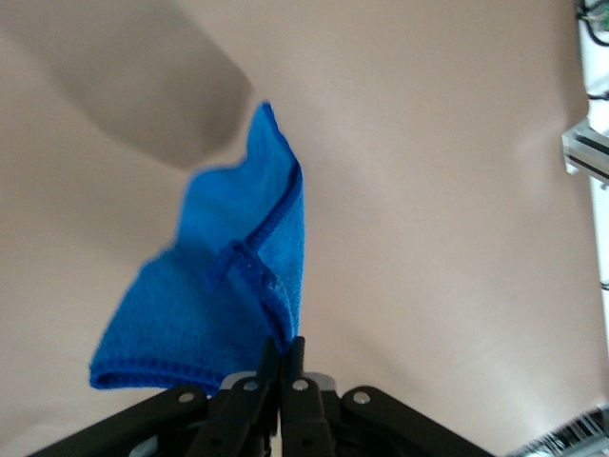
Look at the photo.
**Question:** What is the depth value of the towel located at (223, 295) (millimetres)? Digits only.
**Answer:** 248

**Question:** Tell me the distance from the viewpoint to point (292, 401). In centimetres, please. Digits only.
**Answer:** 10.8

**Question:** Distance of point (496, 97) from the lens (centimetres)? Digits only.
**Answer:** 46.8

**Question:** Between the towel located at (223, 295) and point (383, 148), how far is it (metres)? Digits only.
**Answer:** 0.307

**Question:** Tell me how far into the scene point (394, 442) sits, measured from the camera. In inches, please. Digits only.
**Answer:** 3.7

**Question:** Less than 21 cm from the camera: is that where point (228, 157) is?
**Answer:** no

